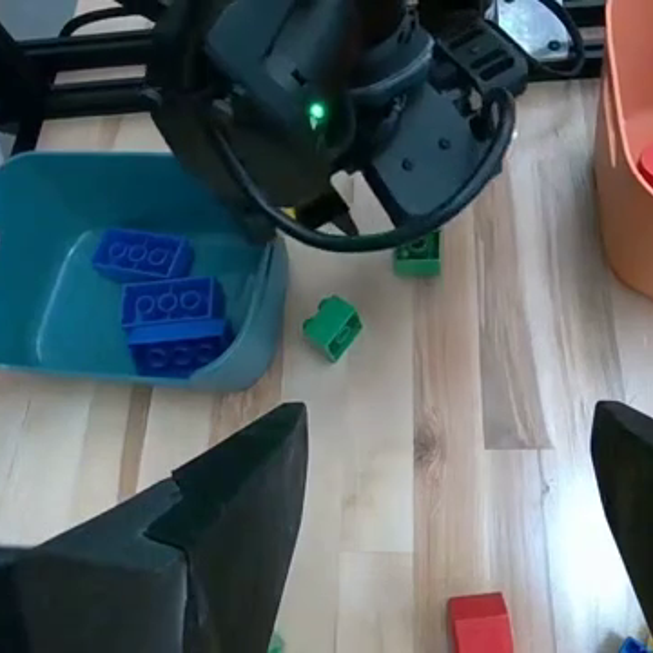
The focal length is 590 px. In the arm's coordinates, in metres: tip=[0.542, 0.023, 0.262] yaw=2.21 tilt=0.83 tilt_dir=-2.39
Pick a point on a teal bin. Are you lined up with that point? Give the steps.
Teal bin: pixel (26, 307)
Where the gripper would land, going straight down: (458, 561)
Offset right in the picture ≈ -0.294 m
Offset up in the picture ≈ 0.163 m
Picture right, in the arm's axes = (cos(yaw), sin(yaw)) = (cos(2.21), sin(2.21)) = (-0.597, 0.803)
Picture up, in the arm's axes = (-sin(yaw), cos(yaw)) = (-0.803, -0.597)
Move = offset right × picture right + offset up × picture up = -0.294 × (-0.597, 0.803) + 0.163 × (-0.803, -0.597) = (0.045, -0.333) m
Target = tip + move = (0.542, 0.023) + (0.045, -0.333) = (0.587, -0.310) m
Distance to move = √(0.045² + (-0.333)²) = 0.336 m
Lined up (within 0.02 m)? 0.336 ≥ 0.02, so no
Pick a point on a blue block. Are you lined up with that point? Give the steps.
Blue block: pixel (138, 254)
Where the gripper would land, going straight down: (458, 561)
Offset right in the picture ≈ -0.215 m
Offset up in the picture ≈ 0.198 m
Picture right, in the arm's axes = (cos(yaw), sin(yaw)) = (cos(2.21), sin(2.21)) = (-0.597, 0.803)
Picture up, in the arm's axes = (-sin(yaw), cos(yaw)) = (-0.803, -0.597)
Move = offset right × picture right + offset up × picture up = -0.215 × (-0.597, 0.803) + 0.198 × (-0.803, -0.597) = (-0.031, -0.291) m
Target = tip + move = (0.542, 0.023) + (-0.031, -0.291) = (0.511, -0.268) m
Distance to move = √((-0.031)² + (-0.291)²) = 0.293 m
Lined up (within 0.02 m)? 0.293 ≥ 0.02, so no
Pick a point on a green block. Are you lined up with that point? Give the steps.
Green block: pixel (332, 329)
Where the gripper would land, going straight down: (458, 561)
Offset right in the picture ≈ -0.072 m
Offset up in the picture ≈ 0.132 m
Picture right, in the arm's axes = (cos(yaw), sin(yaw)) = (cos(2.21), sin(2.21)) = (-0.597, 0.803)
Picture up, in the arm's axes = (-sin(yaw), cos(yaw)) = (-0.803, -0.597)
Move = offset right × picture right + offset up × picture up = -0.072 × (-0.597, 0.803) + 0.132 × (-0.803, -0.597) = (-0.063, -0.137) m
Target = tip + move = (0.542, 0.023) + (-0.063, -0.137) = (0.479, -0.114) m
Distance to move = √((-0.063)² + (-0.137)²) = 0.151 m
Lined up (within 0.02 m)? 0.151 ≥ 0.02, so no
